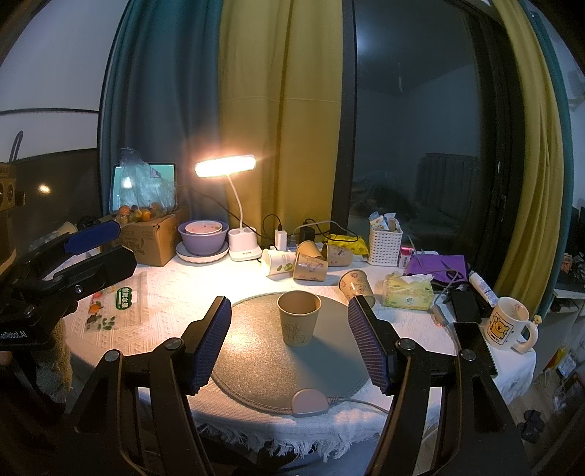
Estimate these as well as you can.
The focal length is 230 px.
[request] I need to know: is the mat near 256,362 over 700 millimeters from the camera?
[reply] No.
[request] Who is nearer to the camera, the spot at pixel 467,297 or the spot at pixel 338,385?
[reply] The spot at pixel 338,385.
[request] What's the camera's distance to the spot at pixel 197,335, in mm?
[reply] About 82 millimeters.
